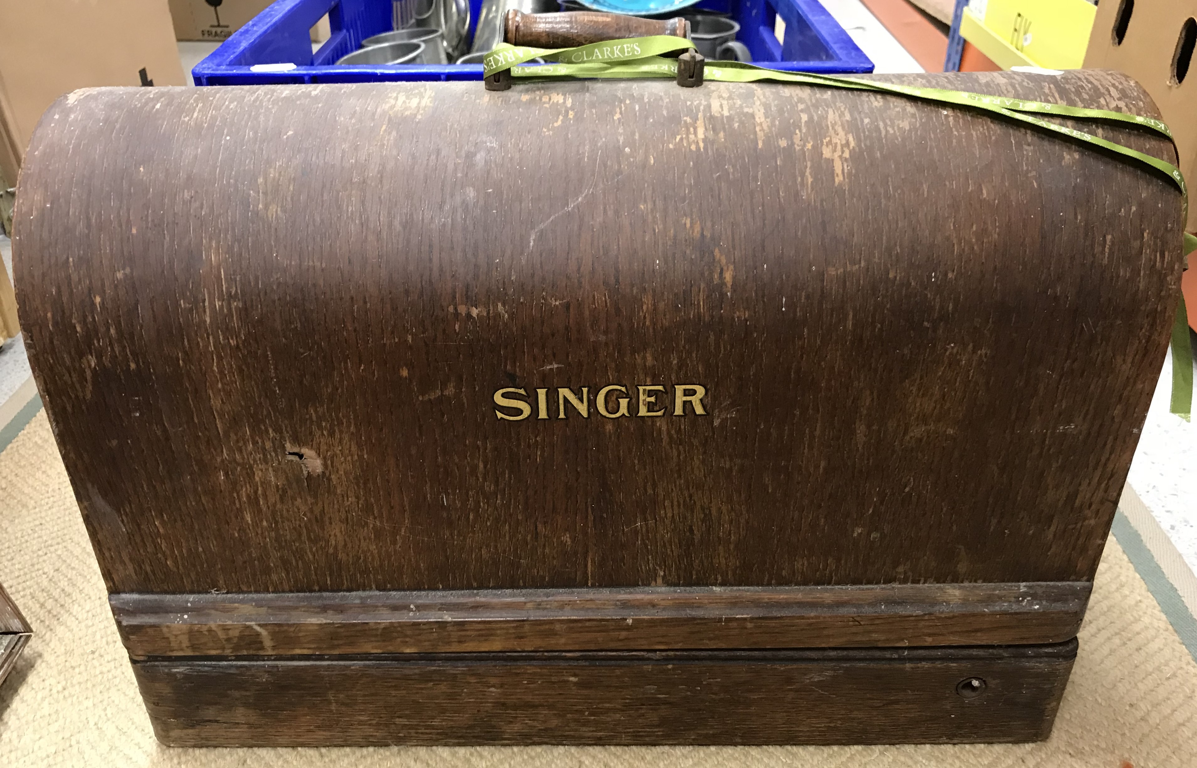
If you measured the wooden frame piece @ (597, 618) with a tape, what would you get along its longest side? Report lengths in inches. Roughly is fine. 19 inches
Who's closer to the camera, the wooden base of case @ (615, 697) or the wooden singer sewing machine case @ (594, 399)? the wooden singer sewing machine case
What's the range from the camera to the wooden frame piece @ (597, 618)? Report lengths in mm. 596 millimetres
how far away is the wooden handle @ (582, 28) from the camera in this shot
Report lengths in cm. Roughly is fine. 57 centimetres
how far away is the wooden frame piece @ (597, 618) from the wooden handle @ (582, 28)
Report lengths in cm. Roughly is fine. 29 centimetres
